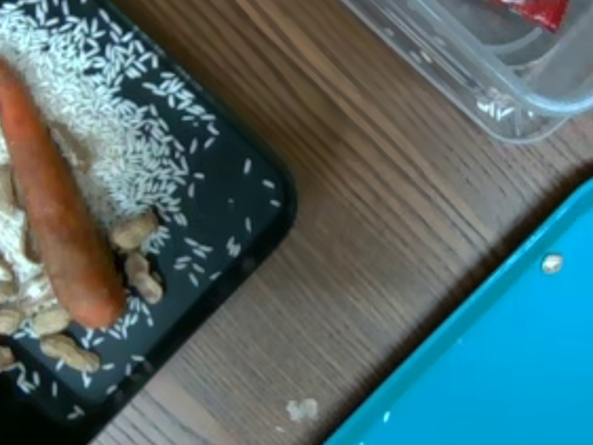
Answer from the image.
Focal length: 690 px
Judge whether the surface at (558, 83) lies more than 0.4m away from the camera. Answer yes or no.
no
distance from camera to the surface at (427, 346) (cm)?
Depth: 30.8cm.
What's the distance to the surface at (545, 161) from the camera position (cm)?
That's 30.7cm.
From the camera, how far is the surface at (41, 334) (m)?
0.332m.
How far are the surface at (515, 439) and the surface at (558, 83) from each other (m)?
Roughly 0.167m.
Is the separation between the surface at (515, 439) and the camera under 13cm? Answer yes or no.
no
